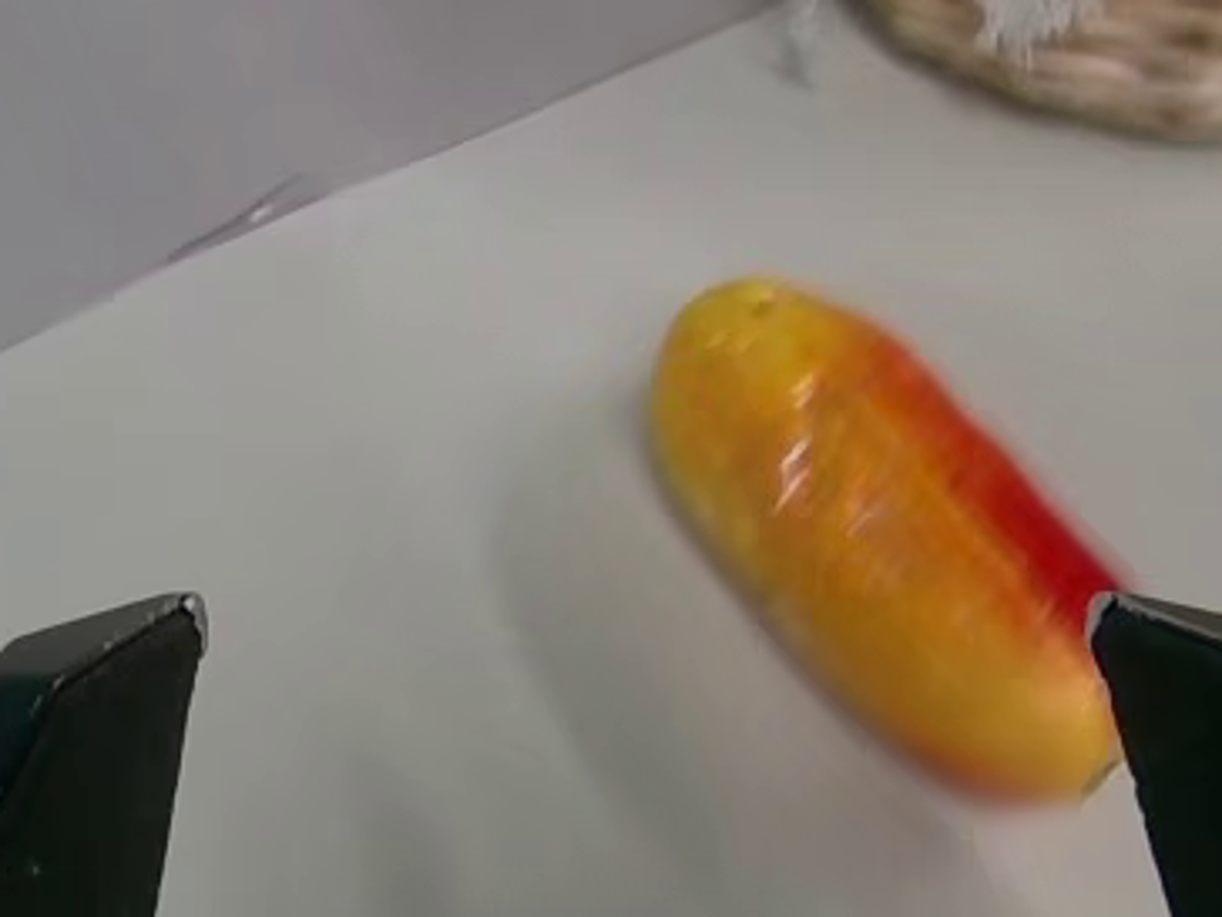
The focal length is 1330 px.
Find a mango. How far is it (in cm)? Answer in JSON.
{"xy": [898, 552], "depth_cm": 19.2}
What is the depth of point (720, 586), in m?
0.24
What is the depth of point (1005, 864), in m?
0.20
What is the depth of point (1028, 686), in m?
0.18
